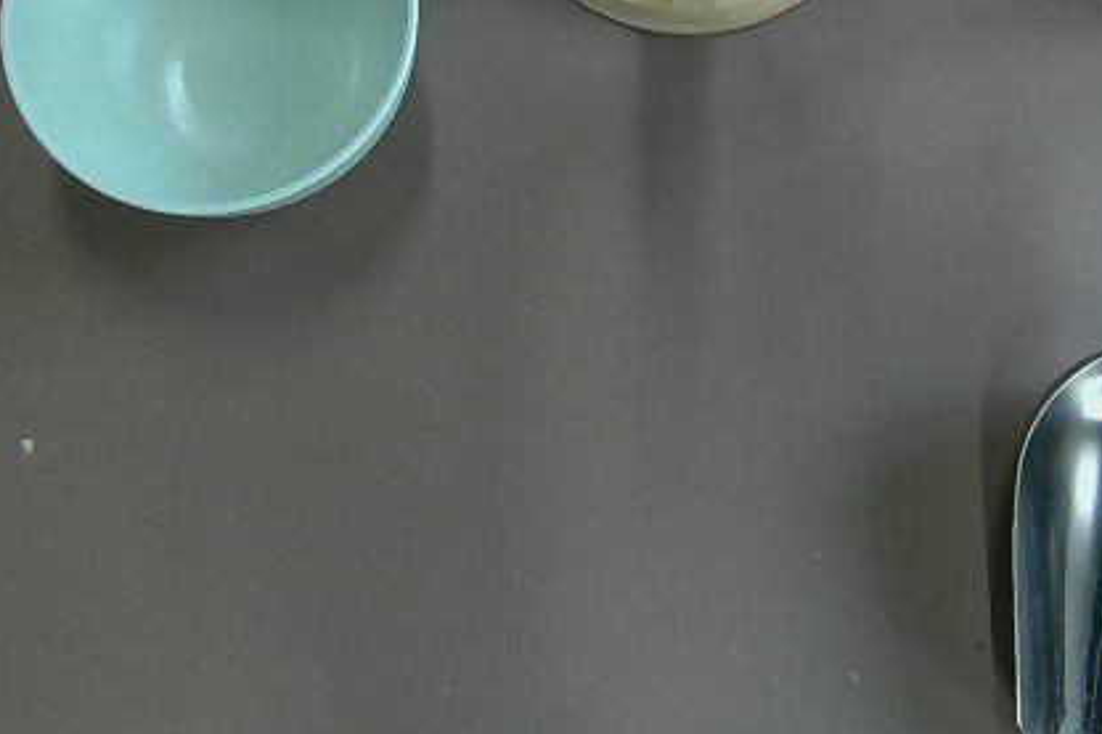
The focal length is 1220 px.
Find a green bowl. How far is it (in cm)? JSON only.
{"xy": [210, 1], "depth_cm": 44.2}
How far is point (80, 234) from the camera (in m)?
0.442
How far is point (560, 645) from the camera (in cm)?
42.3
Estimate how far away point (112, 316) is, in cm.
43.8
